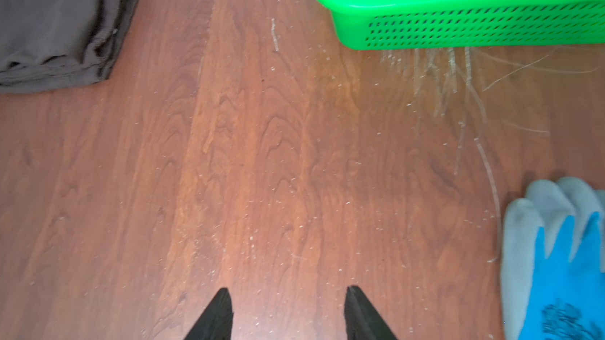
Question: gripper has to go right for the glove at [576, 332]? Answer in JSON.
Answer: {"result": true}

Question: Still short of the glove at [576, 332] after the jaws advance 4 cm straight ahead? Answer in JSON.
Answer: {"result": true}

